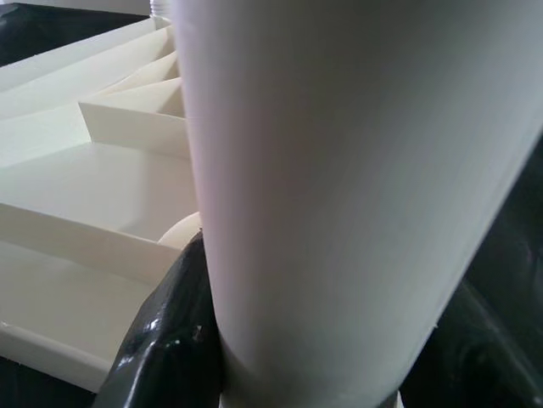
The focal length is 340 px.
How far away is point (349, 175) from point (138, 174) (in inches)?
9.23

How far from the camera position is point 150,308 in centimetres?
6.1

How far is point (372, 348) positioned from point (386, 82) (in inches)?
1.55

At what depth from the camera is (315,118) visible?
4.2cm

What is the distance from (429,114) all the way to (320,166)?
0.014 m

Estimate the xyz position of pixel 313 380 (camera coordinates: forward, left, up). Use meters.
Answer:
(0.055, -0.007, -0.029)

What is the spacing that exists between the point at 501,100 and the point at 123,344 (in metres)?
0.068

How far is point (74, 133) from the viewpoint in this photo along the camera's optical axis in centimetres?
27.4

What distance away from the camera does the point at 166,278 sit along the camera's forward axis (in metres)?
0.068

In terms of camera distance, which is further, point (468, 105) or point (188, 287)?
point (188, 287)

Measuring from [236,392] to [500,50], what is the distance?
68 millimetres

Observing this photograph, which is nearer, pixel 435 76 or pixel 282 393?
pixel 435 76

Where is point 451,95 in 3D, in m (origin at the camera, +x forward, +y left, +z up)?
(0.040, -0.021, 0.012)

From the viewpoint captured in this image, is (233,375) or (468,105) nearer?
(468,105)

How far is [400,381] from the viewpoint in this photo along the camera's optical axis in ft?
0.204

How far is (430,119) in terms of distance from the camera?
0.041 meters

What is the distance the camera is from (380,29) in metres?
0.036

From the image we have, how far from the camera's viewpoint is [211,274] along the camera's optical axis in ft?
0.196

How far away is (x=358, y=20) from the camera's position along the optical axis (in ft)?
0.117

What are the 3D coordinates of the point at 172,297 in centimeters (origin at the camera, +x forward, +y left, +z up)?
(6.1, 1.8, -1.7)
